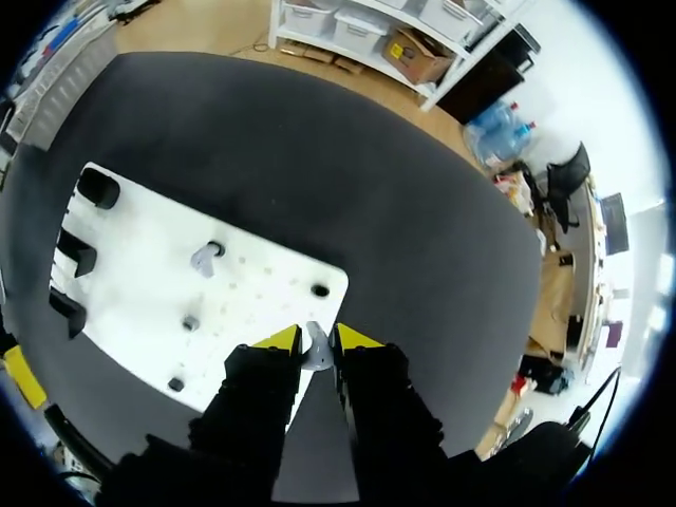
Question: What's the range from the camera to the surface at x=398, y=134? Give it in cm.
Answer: 20.2

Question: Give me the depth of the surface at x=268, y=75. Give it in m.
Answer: 0.182

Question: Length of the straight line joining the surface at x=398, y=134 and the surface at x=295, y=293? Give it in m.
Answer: 0.184

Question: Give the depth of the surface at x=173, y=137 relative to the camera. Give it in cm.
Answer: 15.4

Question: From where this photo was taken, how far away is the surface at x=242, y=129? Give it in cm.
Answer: 16.9

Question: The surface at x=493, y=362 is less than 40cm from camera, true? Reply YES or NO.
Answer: YES

